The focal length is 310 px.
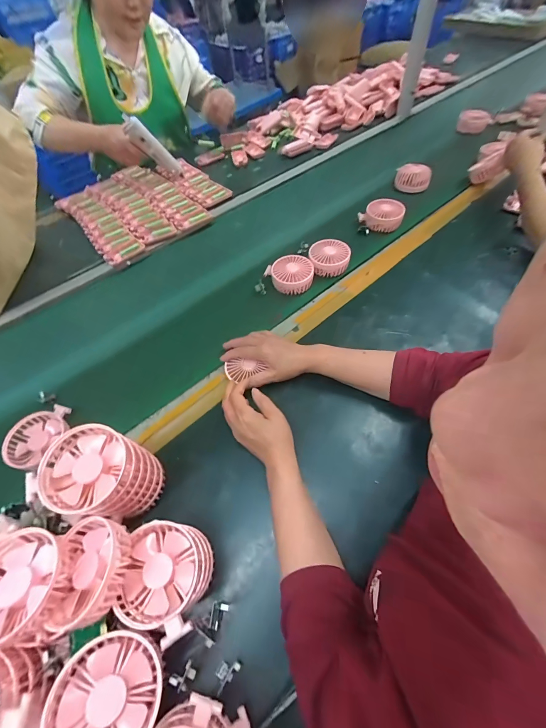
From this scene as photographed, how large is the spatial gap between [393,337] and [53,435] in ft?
2.01

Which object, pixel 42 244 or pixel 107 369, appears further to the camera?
pixel 42 244

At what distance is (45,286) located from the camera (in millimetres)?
727

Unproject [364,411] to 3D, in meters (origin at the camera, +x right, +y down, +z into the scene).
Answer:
(0.154, 0.079, 0.519)

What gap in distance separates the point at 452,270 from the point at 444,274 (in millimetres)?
20

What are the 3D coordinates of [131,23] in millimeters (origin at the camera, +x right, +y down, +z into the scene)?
(-390, -940, 850)

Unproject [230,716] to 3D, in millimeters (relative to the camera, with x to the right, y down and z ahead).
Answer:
(-44, 370, 323)

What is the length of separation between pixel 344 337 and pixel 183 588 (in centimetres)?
45.2

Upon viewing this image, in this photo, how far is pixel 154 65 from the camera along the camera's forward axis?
96.4 cm

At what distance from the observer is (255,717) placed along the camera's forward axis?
32.8cm

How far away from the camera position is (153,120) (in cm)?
104.2

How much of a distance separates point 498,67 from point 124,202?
1.59m

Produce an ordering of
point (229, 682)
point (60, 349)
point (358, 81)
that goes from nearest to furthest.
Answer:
1. point (229, 682)
2. point (60, 349)
3. point (358, 81)

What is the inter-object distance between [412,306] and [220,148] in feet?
2.84

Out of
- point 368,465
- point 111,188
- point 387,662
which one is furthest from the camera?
point 111,188

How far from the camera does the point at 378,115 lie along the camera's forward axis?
1124 millimetres

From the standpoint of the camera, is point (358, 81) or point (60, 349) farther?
point (358, 81)

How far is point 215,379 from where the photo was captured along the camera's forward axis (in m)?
0.54

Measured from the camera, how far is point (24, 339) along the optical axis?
2.083 feet

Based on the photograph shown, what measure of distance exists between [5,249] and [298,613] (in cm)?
86.5

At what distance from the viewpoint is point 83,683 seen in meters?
0.28

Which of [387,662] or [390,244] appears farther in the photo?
[390,244]

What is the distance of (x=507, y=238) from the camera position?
2.284 ft
